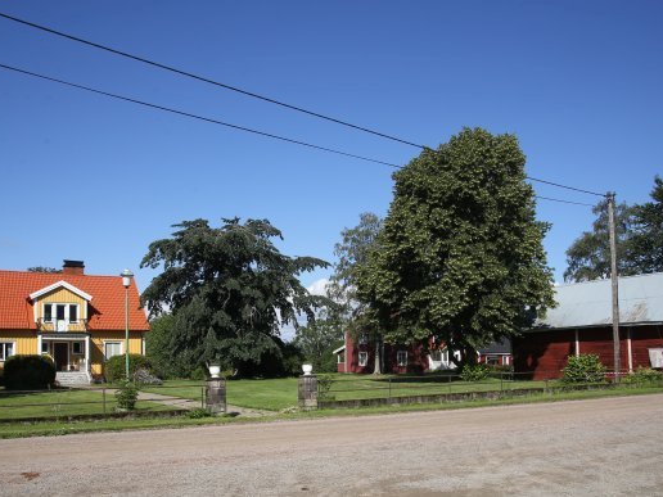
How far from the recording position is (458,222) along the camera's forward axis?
37.1m

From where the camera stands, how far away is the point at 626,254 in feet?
237

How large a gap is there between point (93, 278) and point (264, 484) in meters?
43.8

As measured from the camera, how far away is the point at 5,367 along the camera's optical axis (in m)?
36.1

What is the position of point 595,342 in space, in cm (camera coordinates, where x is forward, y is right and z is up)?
(4160, 1543, -548)

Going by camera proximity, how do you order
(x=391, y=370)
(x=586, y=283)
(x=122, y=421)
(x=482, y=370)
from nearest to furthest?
(x=122, y=421) < (x=482, y=370) < (x=586, y=283) < (x=391, y=370)

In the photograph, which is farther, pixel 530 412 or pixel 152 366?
pixel 152 366

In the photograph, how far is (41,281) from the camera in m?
48.6

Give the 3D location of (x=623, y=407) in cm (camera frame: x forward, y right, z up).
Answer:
(2242, 920, -502)

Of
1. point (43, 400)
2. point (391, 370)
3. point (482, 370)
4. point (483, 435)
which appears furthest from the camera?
point (391, 370)

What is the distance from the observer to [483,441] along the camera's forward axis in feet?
46.8

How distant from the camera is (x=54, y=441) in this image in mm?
15730

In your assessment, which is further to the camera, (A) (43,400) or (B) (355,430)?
(A) (43,400)

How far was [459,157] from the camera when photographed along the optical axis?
37769 millimetres

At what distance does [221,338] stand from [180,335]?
2610 millimetres

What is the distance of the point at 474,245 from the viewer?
36.6 m

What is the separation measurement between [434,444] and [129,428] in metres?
8.74

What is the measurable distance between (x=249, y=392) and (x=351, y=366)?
3998 centimetres

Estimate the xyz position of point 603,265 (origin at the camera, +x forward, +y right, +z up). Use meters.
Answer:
(73.71, 28.14, -1.73)

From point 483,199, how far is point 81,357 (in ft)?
91.8

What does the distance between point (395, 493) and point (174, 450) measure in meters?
6.00

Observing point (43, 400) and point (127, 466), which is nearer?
point (127, 466)

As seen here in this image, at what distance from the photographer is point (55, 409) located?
21568 mm
